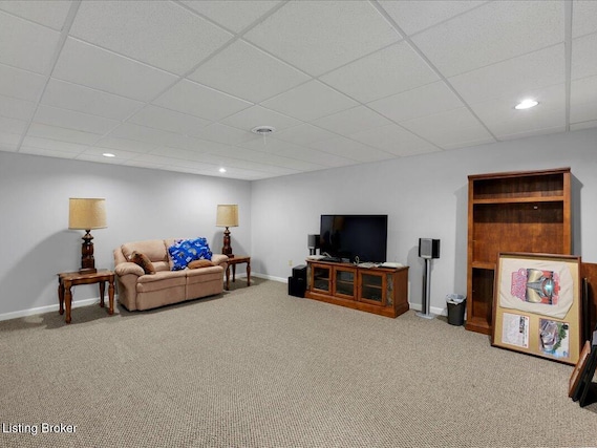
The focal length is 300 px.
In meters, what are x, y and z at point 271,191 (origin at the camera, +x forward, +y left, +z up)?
(6.59, 0.60, 0.71)

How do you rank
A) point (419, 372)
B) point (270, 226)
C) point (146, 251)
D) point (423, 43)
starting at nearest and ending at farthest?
point (423, 43), point (419, 372), point (146, 251), point (270, 226)

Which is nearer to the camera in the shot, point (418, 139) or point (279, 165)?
point (418, 139)

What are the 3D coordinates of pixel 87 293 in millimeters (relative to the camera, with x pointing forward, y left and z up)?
(4676, 3309, -1085)

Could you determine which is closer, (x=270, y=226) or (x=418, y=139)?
(x=418, y=139)

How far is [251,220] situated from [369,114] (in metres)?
4.82

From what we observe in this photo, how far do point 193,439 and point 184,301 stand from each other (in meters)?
3.22

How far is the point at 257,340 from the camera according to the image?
10.9 feet

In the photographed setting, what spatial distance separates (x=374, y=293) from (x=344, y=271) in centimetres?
55

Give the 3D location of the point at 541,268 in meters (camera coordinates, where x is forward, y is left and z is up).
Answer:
(3.08, -2.46, -0.45)

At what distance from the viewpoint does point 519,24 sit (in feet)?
4.77

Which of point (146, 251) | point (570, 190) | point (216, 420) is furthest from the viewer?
point (146, 251)

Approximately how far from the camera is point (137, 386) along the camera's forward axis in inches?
94.3

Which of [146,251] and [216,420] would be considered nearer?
[216,420]

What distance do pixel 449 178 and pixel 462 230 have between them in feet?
2.33

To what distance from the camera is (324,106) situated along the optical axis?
246 centimetres

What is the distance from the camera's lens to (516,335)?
10.1 ft

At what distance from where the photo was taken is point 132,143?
11.7ft

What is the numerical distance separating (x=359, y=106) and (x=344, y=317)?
2765mm

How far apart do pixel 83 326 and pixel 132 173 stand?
261 centimetres

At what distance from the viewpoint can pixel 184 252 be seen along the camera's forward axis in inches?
205

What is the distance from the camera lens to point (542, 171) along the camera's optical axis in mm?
3154

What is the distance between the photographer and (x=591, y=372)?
2156 millimetres
